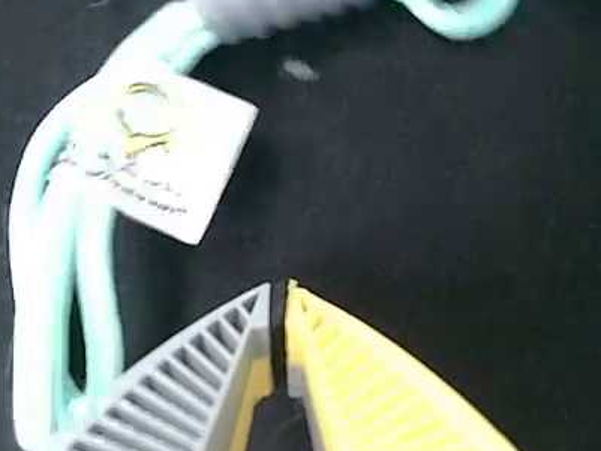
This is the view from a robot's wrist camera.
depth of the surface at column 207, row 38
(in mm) 146 mm
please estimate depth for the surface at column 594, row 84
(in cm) 14.8 cm
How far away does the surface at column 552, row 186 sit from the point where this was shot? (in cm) 14.6 cm
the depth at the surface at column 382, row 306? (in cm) 14.4 cm
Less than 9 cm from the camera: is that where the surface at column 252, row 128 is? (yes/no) no
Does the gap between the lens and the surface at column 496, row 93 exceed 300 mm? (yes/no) no
